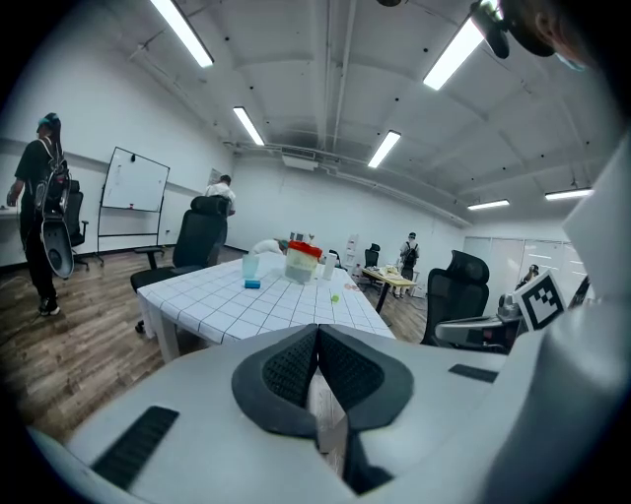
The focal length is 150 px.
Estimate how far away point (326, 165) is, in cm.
364.4
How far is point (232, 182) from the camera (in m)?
4.155
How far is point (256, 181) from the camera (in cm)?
416.1
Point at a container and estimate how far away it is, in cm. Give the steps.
Pixel: (301, 263)
Edges: (287, 257), (316, 267)
Apparent size = √((316 - 287)² + (267 - 257)²) = 31 px
Physical size ≈ 15.8 cm
Depth = focal length · physical size / apparent size = 150 · 15.8 / 31 = 76.5 cm
